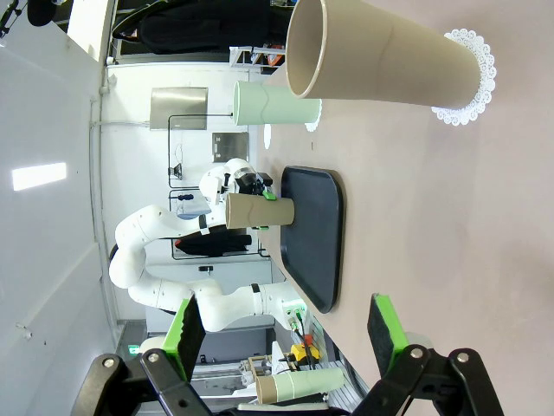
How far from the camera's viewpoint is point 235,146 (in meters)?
4.271

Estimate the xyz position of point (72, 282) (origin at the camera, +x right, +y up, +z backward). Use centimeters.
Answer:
(-226.2, -70.9, -282.4)

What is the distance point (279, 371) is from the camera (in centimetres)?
127.5

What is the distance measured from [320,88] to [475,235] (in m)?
0.185

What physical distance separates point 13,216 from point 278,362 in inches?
86.81

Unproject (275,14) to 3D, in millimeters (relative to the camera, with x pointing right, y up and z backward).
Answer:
(-44, 1505, -2013)

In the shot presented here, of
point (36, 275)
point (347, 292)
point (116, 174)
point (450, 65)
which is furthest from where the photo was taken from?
point (116, 174)

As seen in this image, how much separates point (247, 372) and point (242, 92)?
3.376m

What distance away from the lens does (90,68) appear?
9.884 feet

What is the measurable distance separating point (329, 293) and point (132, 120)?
4.107m

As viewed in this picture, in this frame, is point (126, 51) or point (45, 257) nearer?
point (45, 257)

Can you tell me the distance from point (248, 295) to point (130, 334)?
4174mm

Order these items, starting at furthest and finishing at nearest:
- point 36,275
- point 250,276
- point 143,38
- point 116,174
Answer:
point 250,276 → point 116,174 → point 36,275 → point 143,38

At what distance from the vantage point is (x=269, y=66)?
335.1 centimetres

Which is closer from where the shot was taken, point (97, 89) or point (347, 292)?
point (347, 292)

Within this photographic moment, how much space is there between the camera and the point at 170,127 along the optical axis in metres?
3.955

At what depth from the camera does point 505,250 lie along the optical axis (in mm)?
211

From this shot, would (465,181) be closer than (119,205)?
Yes

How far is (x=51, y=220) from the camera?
2453 mm

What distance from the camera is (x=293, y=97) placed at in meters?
0.559

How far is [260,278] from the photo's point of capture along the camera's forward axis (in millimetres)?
4682

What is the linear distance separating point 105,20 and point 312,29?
4.313 metres

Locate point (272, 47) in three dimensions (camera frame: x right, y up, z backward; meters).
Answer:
(-0.093, 1.680, -2.820)
